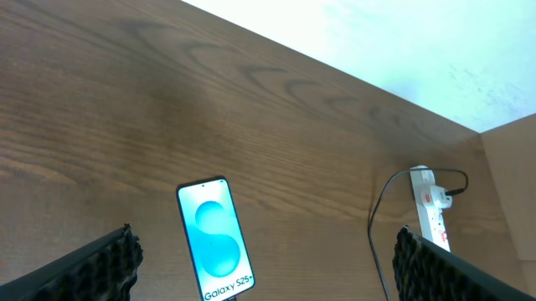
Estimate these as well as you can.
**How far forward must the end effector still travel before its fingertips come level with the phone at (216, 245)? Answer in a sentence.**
In the gripper's forward direction, the gap from the tips to the phone at (216, 245) measures 20.2 cm.

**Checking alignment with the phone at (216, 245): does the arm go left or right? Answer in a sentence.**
Measured against the claw, the phone at (216, 245) lies left.

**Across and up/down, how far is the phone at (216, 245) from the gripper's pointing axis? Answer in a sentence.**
To center the phone at (216, 245) on the tool axis, the gripper moves 7.2 cm left and 20.4 cm down.

